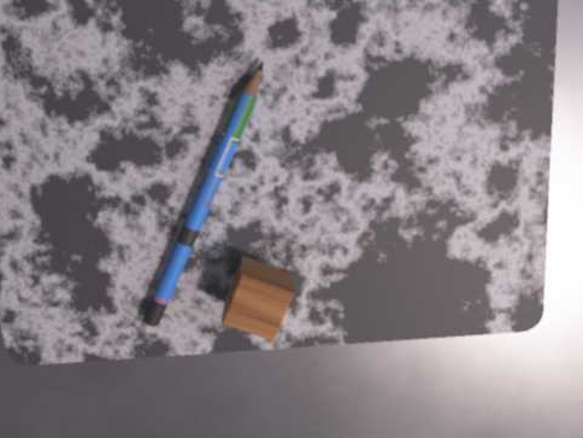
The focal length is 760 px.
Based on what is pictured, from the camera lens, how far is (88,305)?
1.293ft

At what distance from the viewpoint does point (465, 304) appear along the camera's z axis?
39.8 centimetres

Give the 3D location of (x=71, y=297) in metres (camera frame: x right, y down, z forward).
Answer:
(-0.116, 0.041, 0.392)

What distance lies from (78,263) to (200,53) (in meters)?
0.124

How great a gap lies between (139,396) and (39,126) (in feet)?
0.509

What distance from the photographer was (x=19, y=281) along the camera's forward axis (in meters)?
0.389

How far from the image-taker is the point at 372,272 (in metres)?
0.391

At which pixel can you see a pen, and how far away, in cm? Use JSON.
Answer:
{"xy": [204, 198], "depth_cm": 36.9}

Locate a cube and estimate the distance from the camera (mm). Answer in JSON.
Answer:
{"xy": [258, 298], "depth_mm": 365}

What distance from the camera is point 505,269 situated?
0.392 metres

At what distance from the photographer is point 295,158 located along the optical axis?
1.225ft

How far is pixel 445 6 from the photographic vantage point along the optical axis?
35.4 centimetres

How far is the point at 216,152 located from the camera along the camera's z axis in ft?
1.195

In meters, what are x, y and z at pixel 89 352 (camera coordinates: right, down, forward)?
(-0.109, 0.072, 0.402)
